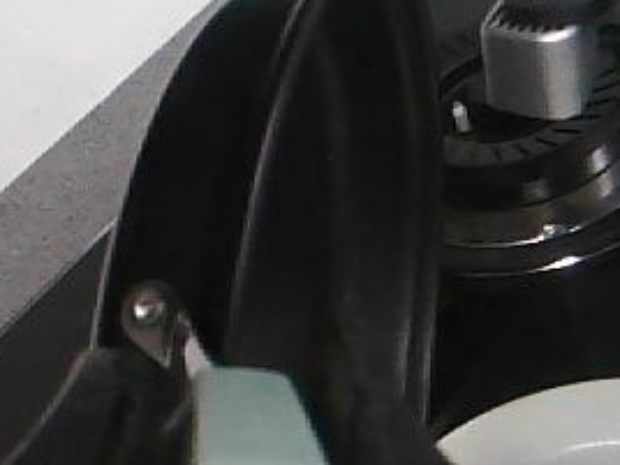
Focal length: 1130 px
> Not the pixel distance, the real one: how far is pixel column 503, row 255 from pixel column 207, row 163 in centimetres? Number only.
34.8
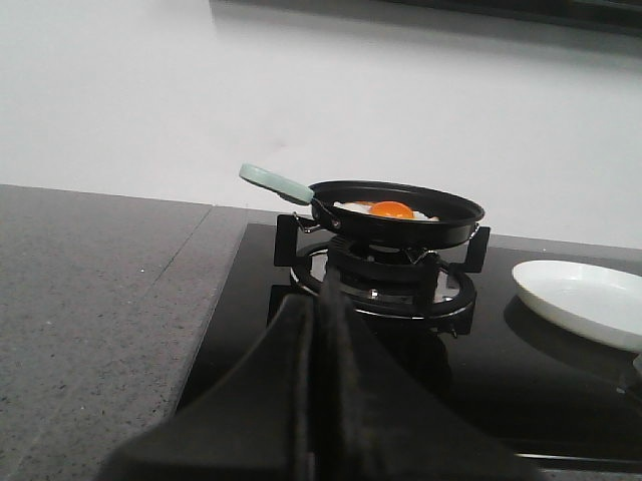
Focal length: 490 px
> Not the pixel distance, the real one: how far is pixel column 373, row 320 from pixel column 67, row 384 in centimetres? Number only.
22.1
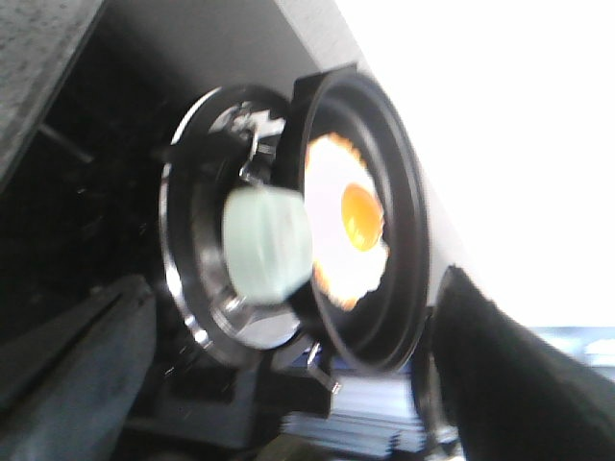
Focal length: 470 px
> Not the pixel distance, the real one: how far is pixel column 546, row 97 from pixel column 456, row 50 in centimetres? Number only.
12.3
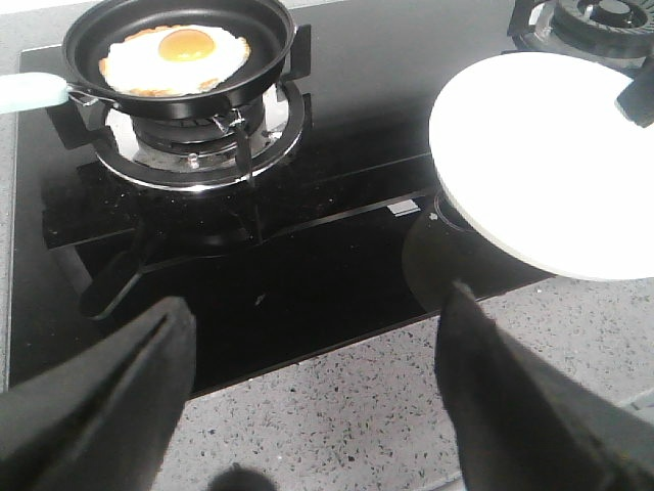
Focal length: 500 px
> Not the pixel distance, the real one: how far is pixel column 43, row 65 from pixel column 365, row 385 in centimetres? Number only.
44.0
